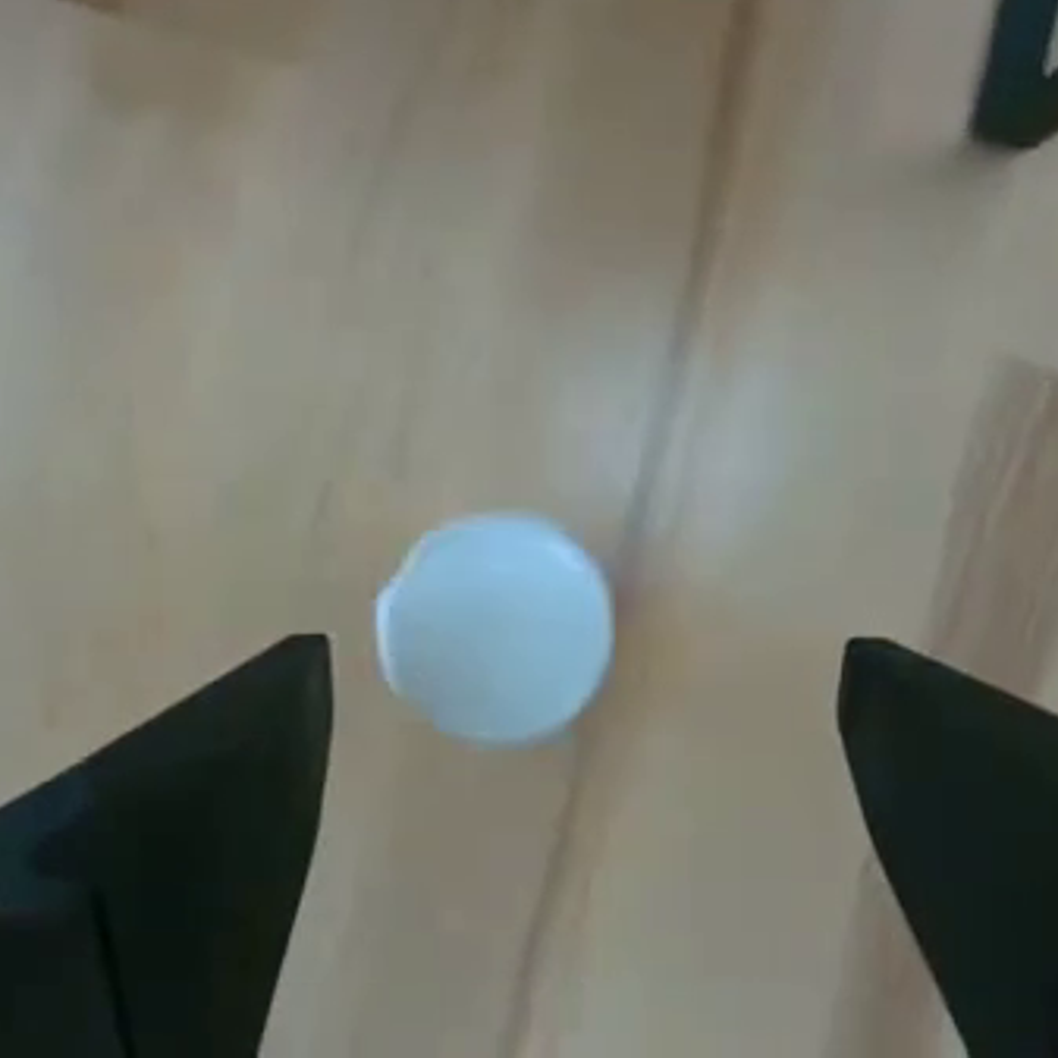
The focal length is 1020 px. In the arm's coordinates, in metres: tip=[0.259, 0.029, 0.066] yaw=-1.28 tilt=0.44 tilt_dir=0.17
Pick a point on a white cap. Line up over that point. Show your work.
White cap: at (491, 626)
Where the gripper would land: (591, 678)
Offset right in the image ≈ -0.011 m
Offset up in the image ≈ 0.005 m
Image right, in the arm's axes = (cos(yaw), sin(yaw)) = (cos(-1.28), sin(-1.28)) = (0.287, -0.958)
Image up, in the arm's axes = (-sin(yaw), cos(yaw)) = (0.958, 0.287)
Move = offset right · image right + offset up · image up = -0.011 · (0.287, -0.958) + 0.005 · (0.958, 0.287) = (0.002, 0.012) m
Goal = tip + move = (0.259, 0.029) + (0.002, 0.012) = (0.261, 0.041) m
Distance to move = √(0.002² + 0.012²) = 0.012 m
Already lined up (within 0.02 m)? 0.012 < 0.02, so yes
